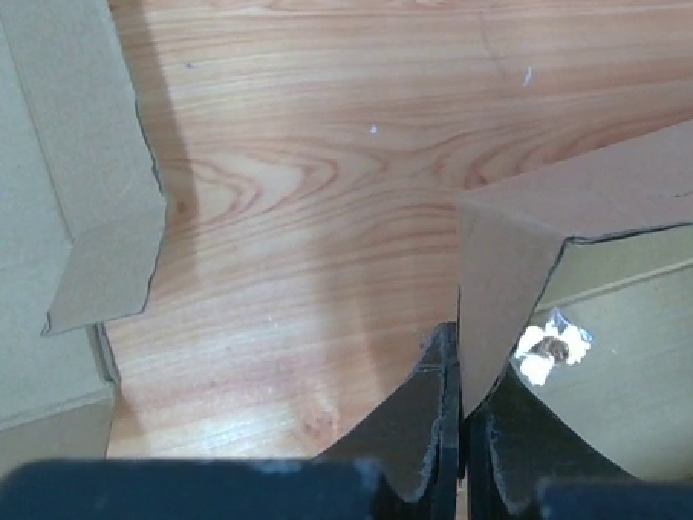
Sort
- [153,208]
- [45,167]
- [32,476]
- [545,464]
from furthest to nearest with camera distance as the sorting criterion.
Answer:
1. [45,167]
2. [153,208]
3. [545,464]
4. [32,476]

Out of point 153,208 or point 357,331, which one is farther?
point 357,331

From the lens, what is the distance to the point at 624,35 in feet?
0.828

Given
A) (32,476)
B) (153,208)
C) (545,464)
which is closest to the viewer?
(32,476)

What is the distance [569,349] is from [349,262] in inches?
3.67

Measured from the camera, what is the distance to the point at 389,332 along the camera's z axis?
0.827ft

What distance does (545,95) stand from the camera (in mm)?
252

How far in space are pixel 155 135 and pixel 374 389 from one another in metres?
0.121

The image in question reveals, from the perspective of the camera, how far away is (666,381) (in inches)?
9.97

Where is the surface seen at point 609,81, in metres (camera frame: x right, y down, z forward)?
(0.106, -0.072, 0.252)

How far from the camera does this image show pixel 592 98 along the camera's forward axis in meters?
0.252

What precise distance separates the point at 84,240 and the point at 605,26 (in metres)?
0.209

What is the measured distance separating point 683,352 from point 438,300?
4.15 inches

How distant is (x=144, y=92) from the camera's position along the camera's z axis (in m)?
0.251

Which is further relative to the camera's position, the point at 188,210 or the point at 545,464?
the point at 188,210

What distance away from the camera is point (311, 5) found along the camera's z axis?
25.1 cm

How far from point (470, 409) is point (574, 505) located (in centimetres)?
6.5

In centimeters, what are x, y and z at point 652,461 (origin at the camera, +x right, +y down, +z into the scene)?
(12.5, 8.3, 25.3)

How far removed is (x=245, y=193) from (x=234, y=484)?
22.2 cm

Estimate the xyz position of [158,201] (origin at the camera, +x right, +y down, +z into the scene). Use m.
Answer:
(-0.058, -0.018, 0.222)

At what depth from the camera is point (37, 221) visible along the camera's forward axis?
24.9cm

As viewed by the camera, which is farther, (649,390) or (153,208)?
(649,390)

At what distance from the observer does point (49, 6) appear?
23.3 cm
